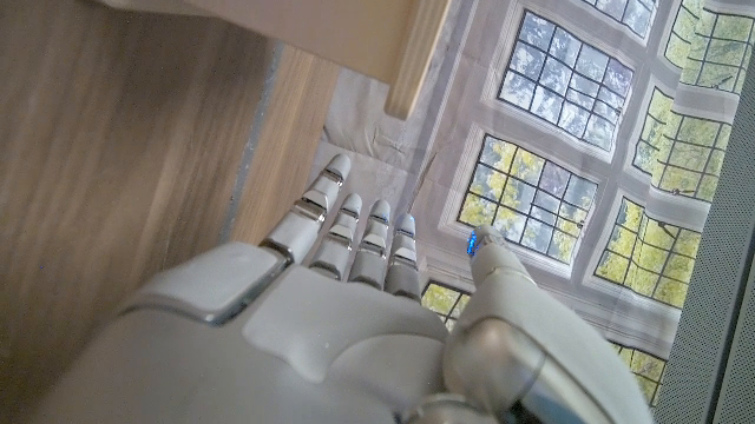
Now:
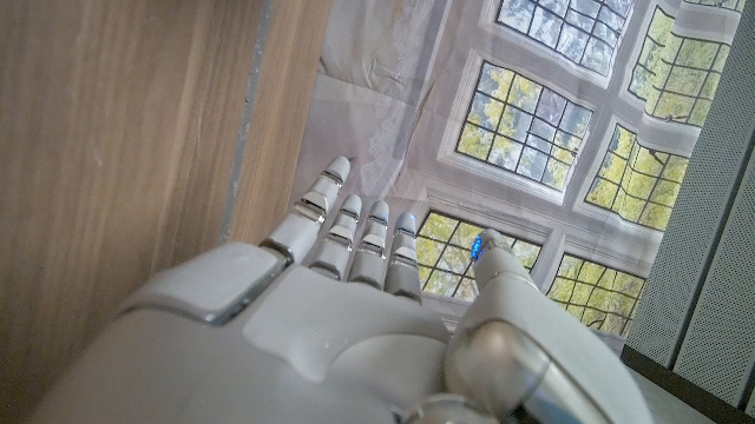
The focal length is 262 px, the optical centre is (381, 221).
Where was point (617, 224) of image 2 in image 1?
[630, 299]
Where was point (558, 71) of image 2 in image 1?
[561, 145]
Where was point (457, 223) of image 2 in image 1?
[458, 295]
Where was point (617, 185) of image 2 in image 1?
[628, 259]
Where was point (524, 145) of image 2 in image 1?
[528, 217]
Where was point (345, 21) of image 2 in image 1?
[349, 94]
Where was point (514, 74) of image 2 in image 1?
[517, 148]
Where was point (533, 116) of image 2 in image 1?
[536, 188]
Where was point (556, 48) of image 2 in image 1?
[557, 124]
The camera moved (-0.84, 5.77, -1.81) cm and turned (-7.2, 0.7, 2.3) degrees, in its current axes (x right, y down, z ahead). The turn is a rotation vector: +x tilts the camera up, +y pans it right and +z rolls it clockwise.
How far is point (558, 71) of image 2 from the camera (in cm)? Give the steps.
In image 1: (561, 145)
Lens distortion: small, but non-square pixels can throw off triangulation
Depth by eye ~ 51.5 cm
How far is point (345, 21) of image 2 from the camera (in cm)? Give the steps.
In image 1: (349, 94)
Lens distortion: small, but non-square pixels can throw off triangulation
Depth by eye ~ 46.5 cm
